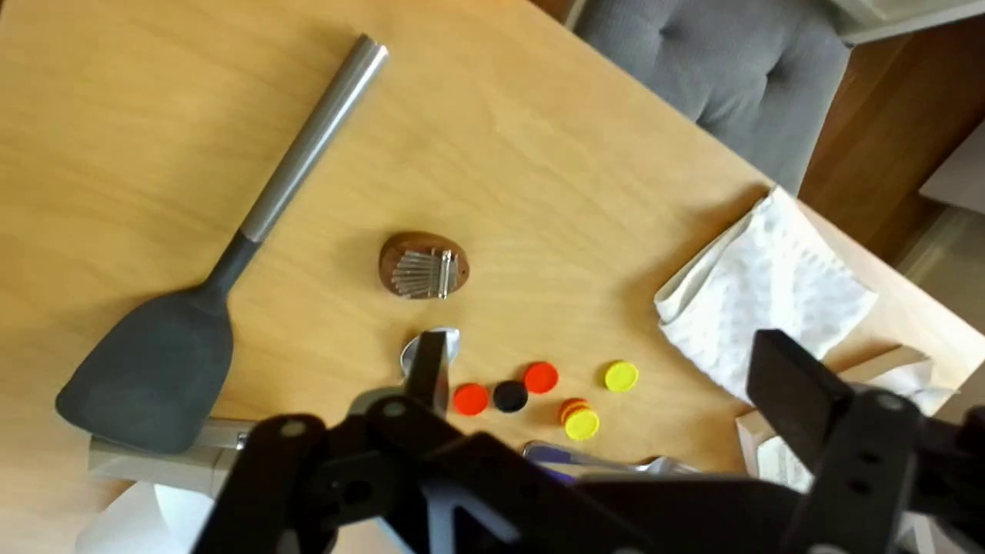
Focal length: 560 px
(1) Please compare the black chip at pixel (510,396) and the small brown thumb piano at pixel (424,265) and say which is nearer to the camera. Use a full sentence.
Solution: Of the small brown thumb piano at pixel (424,265) and the black chip at pixel (510,396), the one nearer the lens is the small brown thumb piano.
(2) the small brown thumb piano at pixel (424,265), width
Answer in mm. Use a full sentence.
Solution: The small brown thumb piano at pixel (424,265) is approximately 69 mm in width.
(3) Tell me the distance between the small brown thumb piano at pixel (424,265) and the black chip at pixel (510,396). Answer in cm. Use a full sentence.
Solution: Measured point to point, the small brown thumb piano at pixel (424,265) and the black chip at pixel (510,396) are 15.6 cm apart.
